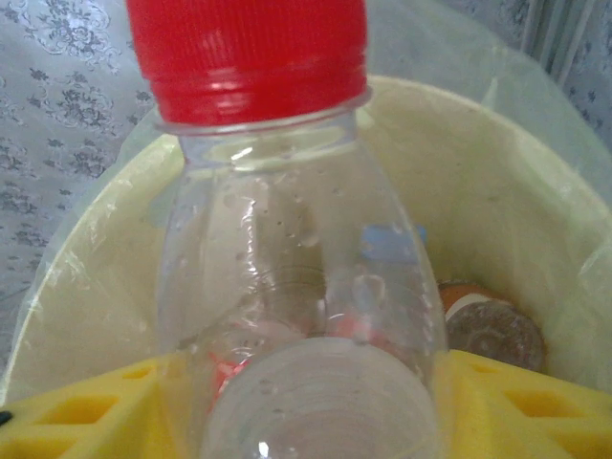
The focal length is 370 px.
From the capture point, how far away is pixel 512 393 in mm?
69

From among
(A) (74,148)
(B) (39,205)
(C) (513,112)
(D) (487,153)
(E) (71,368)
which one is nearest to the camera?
(C) (513,112)

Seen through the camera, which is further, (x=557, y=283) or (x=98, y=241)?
(x=98, y=241)

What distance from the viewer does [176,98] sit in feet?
0.222

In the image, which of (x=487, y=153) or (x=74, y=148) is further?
(x=74, y=148)

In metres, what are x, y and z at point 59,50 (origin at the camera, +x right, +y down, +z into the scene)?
(-0.215, -0.156, 0.321)

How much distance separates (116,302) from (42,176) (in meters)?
0.321

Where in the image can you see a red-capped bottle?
(297, 287)

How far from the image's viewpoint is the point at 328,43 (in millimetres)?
64

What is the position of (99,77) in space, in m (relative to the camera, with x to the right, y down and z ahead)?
(-0.197, -0.145, 0.352)

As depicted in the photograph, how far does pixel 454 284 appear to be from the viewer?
0.773ft

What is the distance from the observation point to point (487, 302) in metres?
0.211

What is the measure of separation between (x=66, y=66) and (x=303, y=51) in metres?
0.367

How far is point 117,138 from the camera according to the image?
0.417 metres

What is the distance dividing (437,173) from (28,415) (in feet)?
0.644

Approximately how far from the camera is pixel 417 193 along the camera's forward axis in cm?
24.1

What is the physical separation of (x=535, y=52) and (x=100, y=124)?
19.96 inches

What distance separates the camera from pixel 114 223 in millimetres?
206
